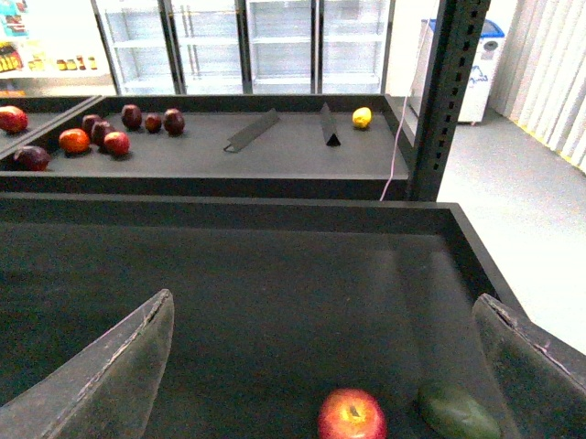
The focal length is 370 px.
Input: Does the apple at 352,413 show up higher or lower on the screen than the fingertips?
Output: lower
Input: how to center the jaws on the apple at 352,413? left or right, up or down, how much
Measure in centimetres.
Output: 6.0 to the right, 32.6 down
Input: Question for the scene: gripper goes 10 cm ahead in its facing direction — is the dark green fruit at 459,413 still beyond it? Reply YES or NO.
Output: YES
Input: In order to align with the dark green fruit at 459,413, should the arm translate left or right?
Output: right
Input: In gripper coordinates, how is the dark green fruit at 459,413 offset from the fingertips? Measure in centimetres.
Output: 18.8 to the right, 34.1 down, 18.3 forward
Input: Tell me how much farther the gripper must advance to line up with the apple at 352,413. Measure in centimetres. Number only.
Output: 17.4
